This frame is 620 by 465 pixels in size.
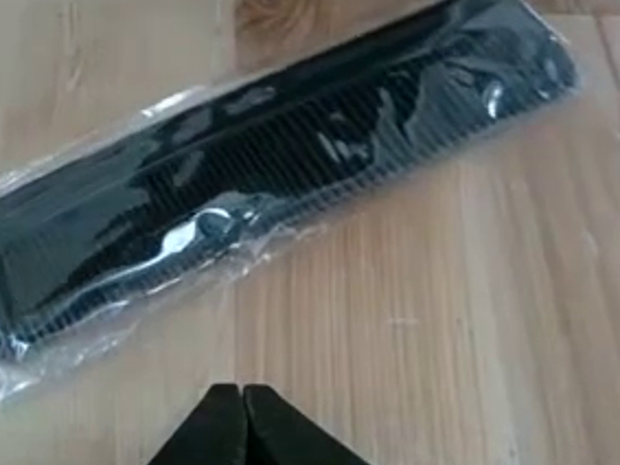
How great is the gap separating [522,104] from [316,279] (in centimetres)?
6.0

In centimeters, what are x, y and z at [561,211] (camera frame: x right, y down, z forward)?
(4.5, -0.3, 14.3)

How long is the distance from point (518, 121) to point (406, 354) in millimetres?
57

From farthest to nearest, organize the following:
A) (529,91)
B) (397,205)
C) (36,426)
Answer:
(529,91) > (397,205) > (36,426)

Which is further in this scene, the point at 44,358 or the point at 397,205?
the point at 397,205

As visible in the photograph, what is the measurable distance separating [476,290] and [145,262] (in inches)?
2.29

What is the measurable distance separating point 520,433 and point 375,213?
1.70 inches

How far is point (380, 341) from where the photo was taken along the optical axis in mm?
119

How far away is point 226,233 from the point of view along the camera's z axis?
121 mm

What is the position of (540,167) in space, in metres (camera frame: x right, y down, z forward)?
(0.042, -0.012, 0.147)

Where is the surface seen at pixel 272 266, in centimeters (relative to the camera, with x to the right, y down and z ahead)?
(-0.7, 0.6, 12.1)

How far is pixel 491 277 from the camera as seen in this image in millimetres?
134

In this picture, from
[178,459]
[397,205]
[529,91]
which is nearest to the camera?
[178,459]

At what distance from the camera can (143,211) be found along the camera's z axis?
120 mm

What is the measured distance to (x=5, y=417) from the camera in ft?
0.339

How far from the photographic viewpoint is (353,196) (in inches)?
5.11

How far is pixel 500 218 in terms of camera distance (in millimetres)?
140

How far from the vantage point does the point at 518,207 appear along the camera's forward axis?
142 millimetres

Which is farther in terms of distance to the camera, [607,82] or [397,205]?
[607,82]

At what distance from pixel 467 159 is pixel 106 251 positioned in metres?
0.071

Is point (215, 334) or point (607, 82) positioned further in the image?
point (607, 82)

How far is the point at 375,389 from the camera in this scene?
0.115 m
